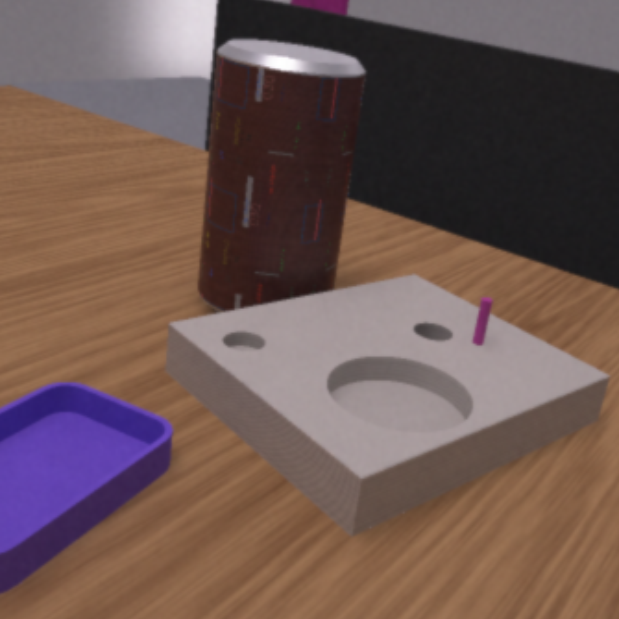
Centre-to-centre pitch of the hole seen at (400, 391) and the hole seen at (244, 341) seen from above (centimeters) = 6.4 cm
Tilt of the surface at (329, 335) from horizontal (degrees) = 0°
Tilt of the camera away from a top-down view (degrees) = 66°
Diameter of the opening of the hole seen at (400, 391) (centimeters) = 5.4 cm
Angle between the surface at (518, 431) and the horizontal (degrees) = 90°
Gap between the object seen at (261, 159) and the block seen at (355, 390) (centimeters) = 0.8 cm
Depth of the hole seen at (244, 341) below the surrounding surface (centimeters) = 0.6 cm
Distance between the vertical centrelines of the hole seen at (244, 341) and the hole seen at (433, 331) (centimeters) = 8.3 cm
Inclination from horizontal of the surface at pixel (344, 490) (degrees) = 90°
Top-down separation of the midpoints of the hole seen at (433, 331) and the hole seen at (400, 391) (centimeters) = 5.8 cm
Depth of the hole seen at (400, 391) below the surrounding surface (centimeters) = 1.1 cm
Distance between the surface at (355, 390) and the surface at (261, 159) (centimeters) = 10.7 cm
